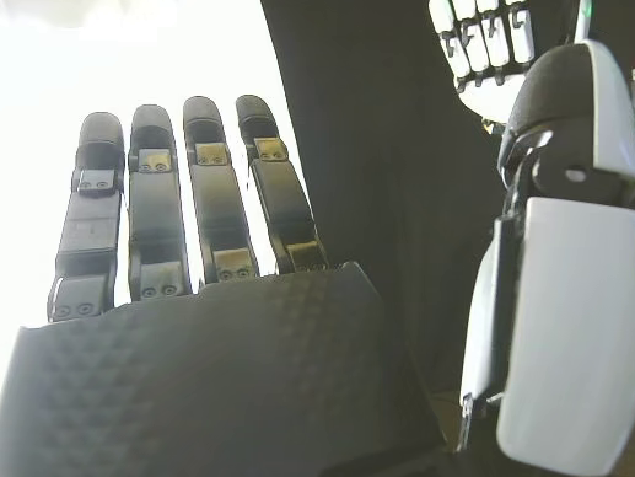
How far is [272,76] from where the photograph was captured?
1.855 feet

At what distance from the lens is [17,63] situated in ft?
1.14

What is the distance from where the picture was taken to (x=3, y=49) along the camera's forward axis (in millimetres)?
337

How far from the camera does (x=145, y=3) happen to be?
43.3 cm

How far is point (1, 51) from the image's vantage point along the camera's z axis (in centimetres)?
33.7
